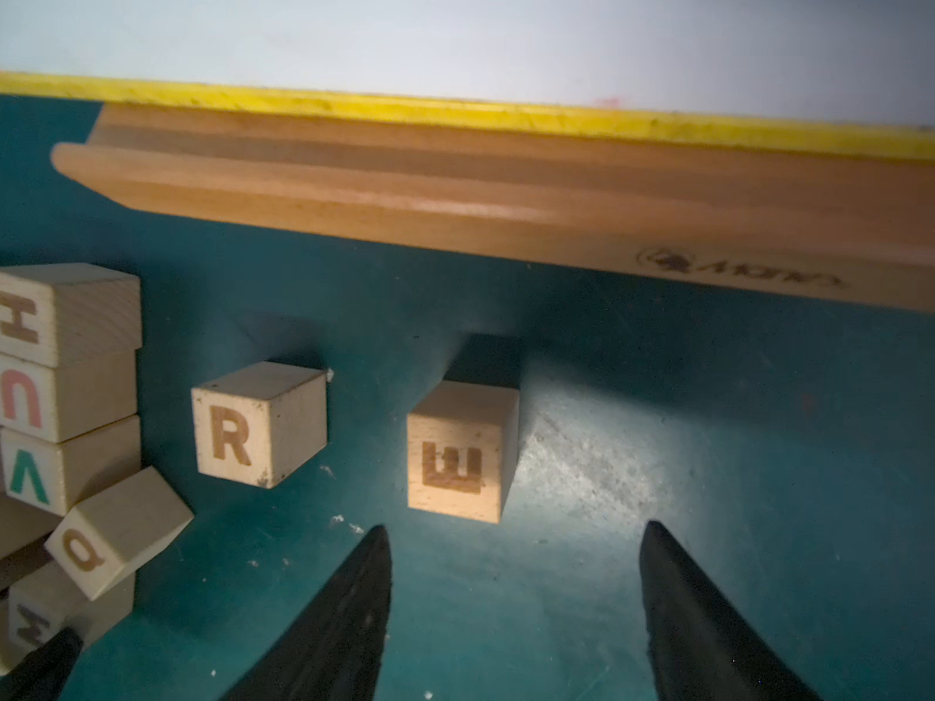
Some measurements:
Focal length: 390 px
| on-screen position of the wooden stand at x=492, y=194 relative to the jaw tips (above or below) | above |
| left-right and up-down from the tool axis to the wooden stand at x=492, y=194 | 0.3 centimetres left; 7.8 centimetres up |
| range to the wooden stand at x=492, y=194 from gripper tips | 7.9 centimetres |
